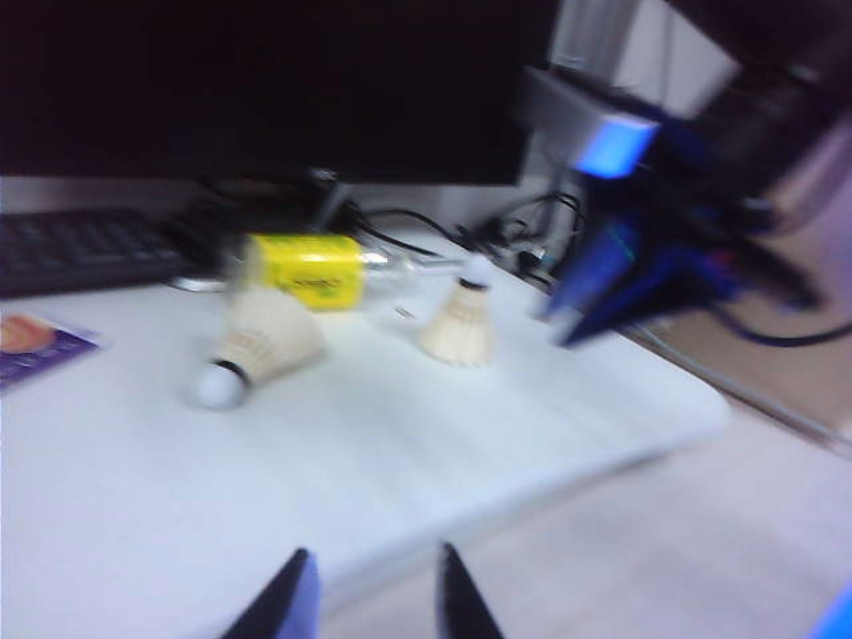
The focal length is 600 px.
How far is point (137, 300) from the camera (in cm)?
47.2
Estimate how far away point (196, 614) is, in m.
0.25
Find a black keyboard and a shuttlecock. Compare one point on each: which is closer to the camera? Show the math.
Black keyboard: at (60, 252), depth ≈ 45.8 cm
Shuttlecock: at (273, 336), depth ≈ 38.9 cm
Depths: 38.9 < 45.8
Closer to the camera: shuttlecock
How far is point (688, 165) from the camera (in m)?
0.28
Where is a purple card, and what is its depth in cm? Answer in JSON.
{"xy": [36, 345], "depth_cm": 38.2}
